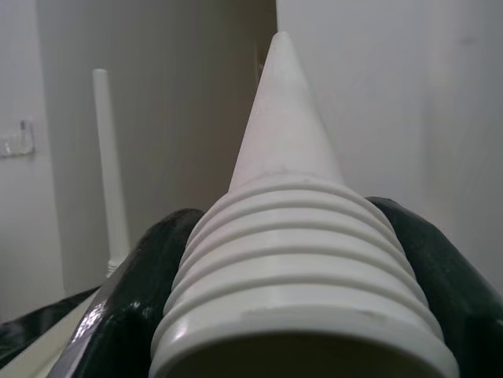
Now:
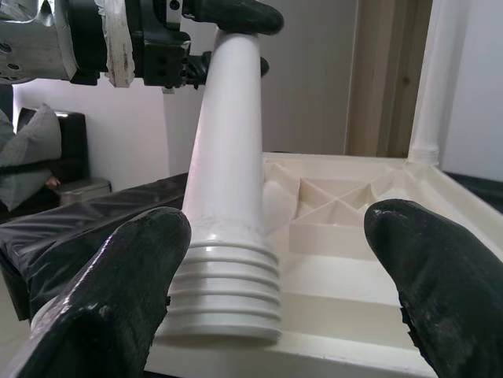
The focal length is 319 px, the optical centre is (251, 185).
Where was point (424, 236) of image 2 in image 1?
on the gripper
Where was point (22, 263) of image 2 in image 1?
out of view
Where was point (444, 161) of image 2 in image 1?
hidden
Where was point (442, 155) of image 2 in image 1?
hidden
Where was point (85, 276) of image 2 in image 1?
on the gripper
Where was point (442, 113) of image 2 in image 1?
hidden
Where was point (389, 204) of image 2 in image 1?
on the gripper
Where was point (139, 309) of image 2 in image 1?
on the gripper
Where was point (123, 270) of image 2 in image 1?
on the gripper
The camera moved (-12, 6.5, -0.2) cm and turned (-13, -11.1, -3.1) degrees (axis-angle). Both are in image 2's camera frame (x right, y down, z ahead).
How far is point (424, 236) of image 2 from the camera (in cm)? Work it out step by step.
Match in image 1: it moves with the camera, so can't triangulate
Depth by eye ≈ 7.4 cm
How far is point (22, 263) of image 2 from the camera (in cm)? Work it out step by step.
Match in image 1: out of view, so can't triangulate
Depth by eye ≈ 36.3 cm
